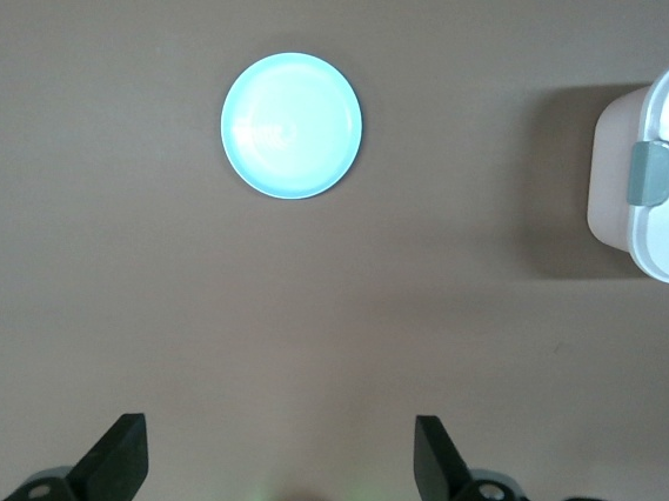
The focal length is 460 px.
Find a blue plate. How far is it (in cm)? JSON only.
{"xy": [290, 111], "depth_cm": 60.4}
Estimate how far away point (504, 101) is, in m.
0.597
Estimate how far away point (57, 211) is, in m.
0.653
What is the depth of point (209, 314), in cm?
67.6
